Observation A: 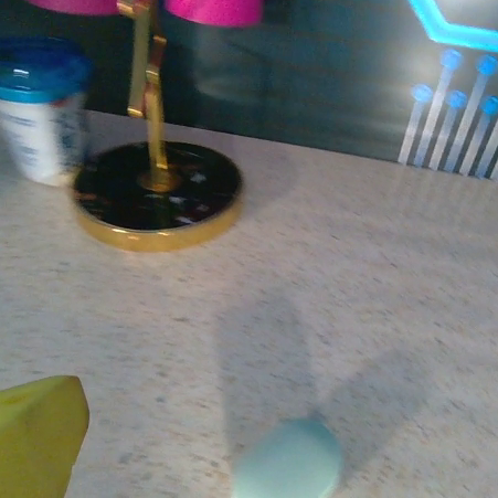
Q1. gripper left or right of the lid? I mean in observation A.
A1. right

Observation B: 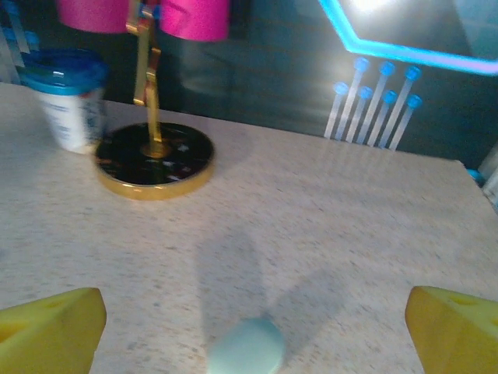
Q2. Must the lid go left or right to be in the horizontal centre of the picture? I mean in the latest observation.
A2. right

